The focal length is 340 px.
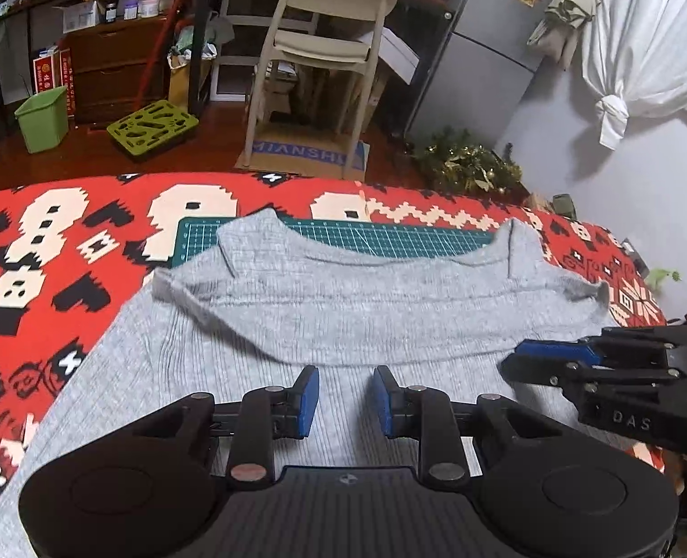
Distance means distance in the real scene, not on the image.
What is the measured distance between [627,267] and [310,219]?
1.613ft

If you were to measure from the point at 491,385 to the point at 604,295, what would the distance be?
7.44 inches

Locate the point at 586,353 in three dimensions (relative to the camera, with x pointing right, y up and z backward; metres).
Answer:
(0.144, -0.042, -0.158)

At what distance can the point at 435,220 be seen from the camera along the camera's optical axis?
11.93 inches

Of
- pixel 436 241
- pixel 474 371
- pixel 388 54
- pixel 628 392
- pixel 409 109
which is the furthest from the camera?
pixel 409 109

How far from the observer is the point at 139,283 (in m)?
0.181

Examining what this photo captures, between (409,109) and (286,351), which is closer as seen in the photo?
(286,351)

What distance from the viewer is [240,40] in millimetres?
1207

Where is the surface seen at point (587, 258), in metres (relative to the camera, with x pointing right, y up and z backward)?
(0.320, 0.031, -0.357)

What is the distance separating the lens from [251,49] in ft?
4.116

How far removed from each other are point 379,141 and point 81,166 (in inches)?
49.98

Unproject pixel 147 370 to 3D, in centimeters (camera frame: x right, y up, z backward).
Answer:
(-9.9, -4.5, -14.5)

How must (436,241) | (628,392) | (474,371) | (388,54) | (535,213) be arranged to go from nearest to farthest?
(628,392)
(474,371)
(436,241)
(535,213)
(388,54)

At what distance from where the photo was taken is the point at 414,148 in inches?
55.24

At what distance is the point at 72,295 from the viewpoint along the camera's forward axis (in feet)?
0.526

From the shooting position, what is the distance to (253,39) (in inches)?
47.95

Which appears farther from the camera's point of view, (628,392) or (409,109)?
(409,109)

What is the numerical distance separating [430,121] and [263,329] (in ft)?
4.787

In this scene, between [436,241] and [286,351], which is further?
[436,241]

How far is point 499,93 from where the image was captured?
1.266 meters

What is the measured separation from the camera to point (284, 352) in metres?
0.169

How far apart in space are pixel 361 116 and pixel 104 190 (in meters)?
0.922

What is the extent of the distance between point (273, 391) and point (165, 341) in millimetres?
90
